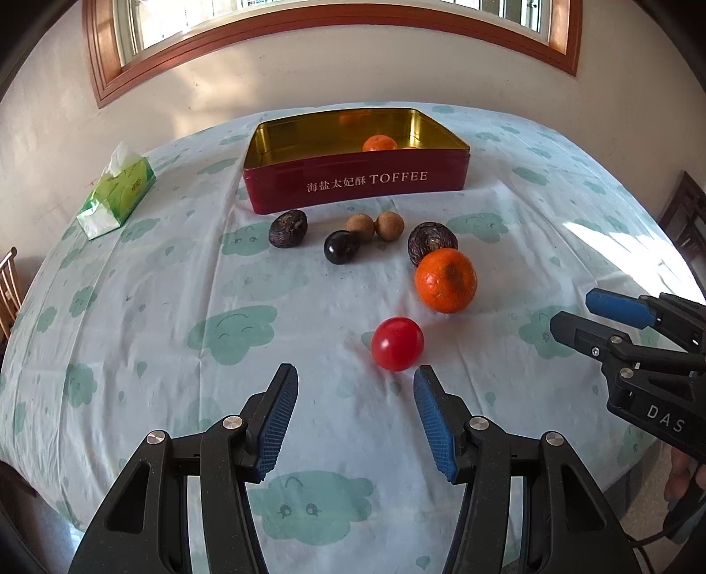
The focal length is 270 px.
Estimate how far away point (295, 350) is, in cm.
16.6
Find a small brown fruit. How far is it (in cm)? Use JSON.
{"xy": [388, 224], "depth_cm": 20.4}
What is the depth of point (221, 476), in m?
0.052
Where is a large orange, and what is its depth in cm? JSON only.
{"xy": [445, 277], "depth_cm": 15.5}
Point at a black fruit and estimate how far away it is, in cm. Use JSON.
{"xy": [342, 246], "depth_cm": 19.5}
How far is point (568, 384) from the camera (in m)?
0.139
